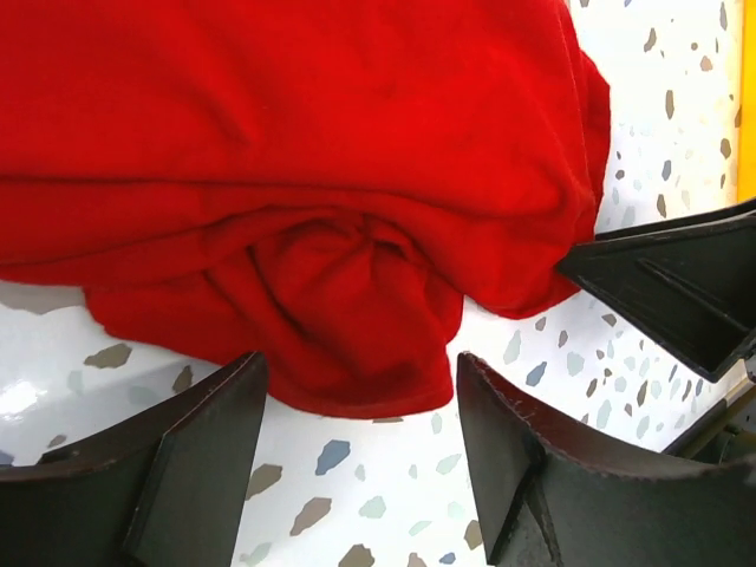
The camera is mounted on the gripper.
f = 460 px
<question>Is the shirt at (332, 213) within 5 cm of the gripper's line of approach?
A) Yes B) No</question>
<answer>A</answer>
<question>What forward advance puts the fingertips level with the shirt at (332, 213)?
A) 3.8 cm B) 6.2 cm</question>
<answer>A</answer>
